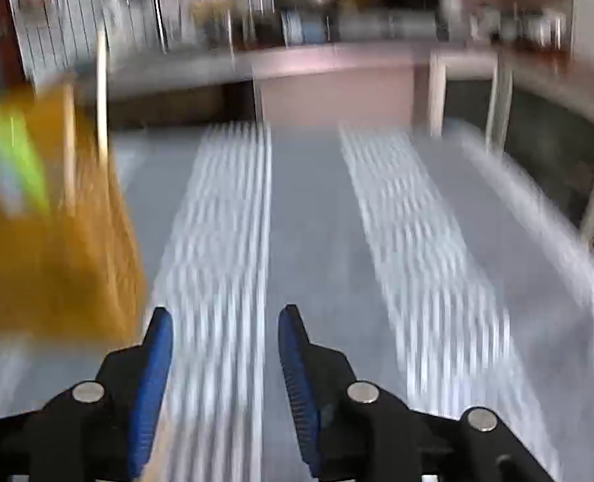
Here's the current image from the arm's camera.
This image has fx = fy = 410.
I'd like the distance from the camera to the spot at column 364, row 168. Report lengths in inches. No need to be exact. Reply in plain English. It's roughly 18 inches from the lens.
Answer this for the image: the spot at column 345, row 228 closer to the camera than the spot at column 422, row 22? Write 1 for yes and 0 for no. 1
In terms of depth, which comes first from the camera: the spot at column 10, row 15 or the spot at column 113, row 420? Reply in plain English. The spot at column 113, row 420 sits closer.
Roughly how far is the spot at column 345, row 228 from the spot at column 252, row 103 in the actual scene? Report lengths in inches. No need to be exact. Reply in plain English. About 33 inches, straight-line.
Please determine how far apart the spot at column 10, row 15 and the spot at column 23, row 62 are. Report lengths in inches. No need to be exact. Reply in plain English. Approximately 8 inches.
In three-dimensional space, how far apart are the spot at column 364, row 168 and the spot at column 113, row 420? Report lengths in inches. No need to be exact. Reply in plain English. About 17 inches.
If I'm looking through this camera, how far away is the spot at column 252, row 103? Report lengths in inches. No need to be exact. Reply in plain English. 43 inches or so.
